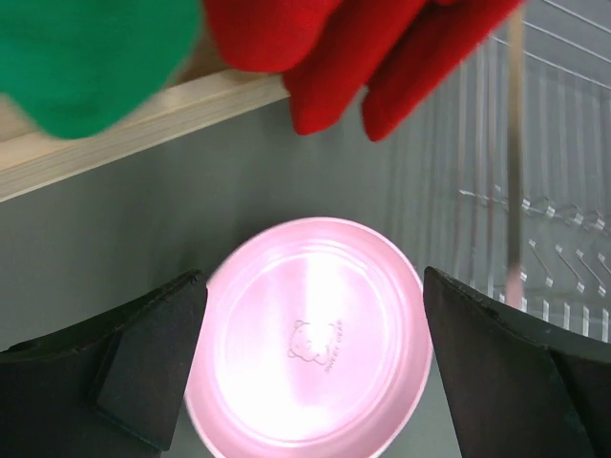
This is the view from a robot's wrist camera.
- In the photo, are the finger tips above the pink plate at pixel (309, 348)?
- Yes.
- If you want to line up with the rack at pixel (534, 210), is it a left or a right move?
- Right.
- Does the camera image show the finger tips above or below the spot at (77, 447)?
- Above.
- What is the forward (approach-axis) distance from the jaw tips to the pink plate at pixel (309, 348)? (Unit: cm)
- 4.0 centimeters.
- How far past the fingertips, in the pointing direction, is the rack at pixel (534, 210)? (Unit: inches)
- 8.7 inches.
